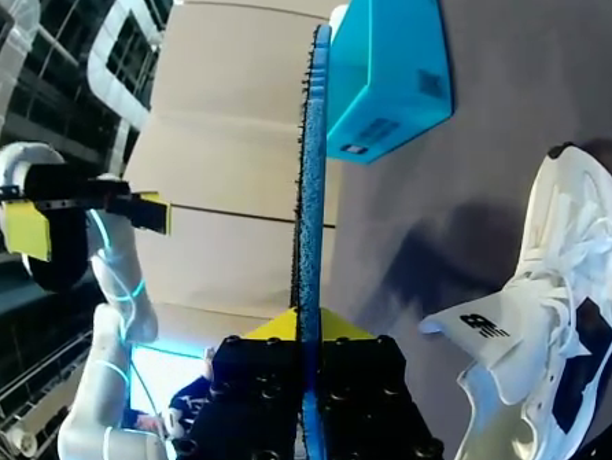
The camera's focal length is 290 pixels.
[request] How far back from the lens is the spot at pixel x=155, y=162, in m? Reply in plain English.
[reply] Roughly 1.57 meters.
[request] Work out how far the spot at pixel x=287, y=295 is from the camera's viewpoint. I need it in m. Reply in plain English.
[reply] Approximately 1.87 meters.
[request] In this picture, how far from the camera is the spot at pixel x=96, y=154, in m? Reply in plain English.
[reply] Roughly 4.55 meters from the viewpoint.
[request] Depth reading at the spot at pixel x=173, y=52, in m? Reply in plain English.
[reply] It's roughly 1.51 meters from the lens.
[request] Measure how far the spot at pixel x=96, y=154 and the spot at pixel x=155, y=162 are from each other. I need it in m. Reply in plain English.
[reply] My estimate is 4.57 meters.
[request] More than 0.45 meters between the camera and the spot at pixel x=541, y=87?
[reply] no
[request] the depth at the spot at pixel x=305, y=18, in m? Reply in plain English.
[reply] Roughly 1.53 meters.
